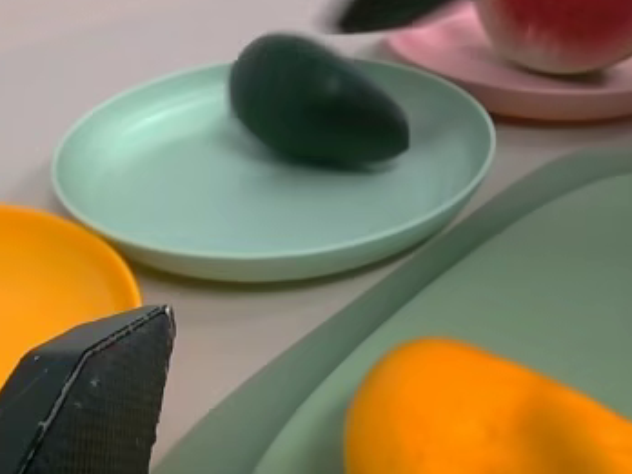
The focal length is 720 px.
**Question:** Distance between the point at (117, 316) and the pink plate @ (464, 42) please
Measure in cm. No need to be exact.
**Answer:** 38 cm

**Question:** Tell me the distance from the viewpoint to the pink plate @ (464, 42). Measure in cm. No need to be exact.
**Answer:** 43 cm

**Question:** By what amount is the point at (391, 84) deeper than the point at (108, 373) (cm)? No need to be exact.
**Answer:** 29 cm

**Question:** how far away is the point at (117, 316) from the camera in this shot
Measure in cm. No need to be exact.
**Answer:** 9 cm

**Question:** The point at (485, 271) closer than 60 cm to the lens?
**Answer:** yes

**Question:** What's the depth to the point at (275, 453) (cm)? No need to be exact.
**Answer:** 18 cm

